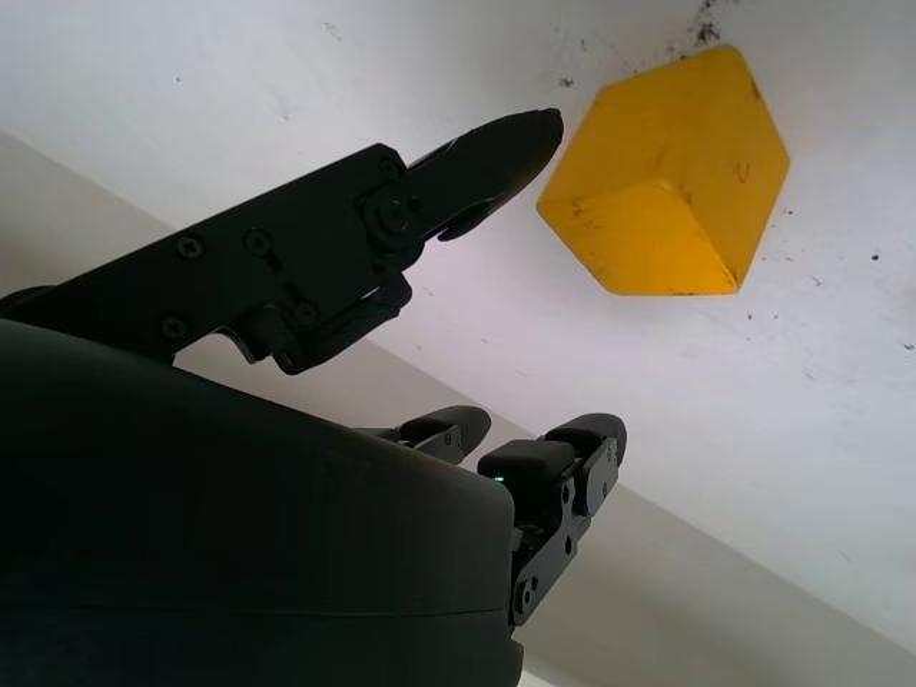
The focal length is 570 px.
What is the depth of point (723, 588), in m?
0.870
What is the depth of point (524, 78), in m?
0.194
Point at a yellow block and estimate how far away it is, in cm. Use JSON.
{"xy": [660, 193], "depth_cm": 13.8}
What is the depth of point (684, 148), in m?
0.137
